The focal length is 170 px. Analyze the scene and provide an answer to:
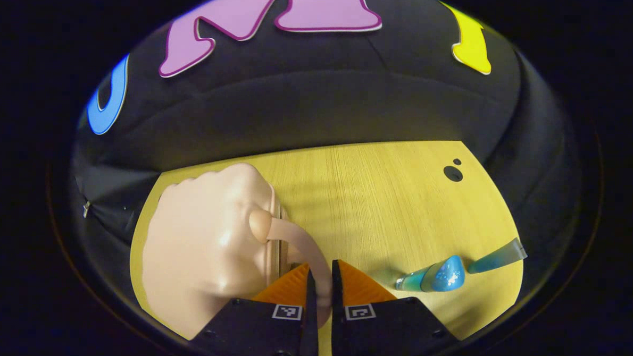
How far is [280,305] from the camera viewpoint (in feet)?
0.209

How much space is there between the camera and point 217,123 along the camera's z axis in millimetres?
305

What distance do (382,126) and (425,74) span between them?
6.99 inches

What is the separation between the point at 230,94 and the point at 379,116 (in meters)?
0.306

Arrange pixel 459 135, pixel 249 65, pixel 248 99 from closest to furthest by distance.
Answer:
pixel 249 65, pixel 248 99, pixel 459 135

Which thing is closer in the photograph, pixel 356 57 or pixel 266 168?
pixel 356 57

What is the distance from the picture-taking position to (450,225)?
250 millimetres

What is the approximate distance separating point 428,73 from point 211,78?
0.408 metres

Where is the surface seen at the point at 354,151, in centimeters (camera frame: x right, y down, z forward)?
(9.6, -7.6, 41.9)

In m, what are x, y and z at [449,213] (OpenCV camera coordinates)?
(0.276, 0.081, 0.267)

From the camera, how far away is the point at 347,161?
39.9cm

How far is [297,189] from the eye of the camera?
360 mm

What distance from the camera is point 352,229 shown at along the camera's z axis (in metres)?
0.284

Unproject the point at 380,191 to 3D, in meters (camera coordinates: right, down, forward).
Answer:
(0.131, 0.031, 0.332)

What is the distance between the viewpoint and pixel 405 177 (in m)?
0.346

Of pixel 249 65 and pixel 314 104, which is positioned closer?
pixel 249 65

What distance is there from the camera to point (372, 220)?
29.2cm

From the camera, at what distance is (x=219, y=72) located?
20.4cm

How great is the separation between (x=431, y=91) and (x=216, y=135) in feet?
1.608

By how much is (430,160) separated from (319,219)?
1.074ft

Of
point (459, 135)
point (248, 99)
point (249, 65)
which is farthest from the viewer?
point (459, 135)

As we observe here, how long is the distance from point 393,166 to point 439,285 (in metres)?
0.325

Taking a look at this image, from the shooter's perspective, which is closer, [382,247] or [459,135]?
[382,247]
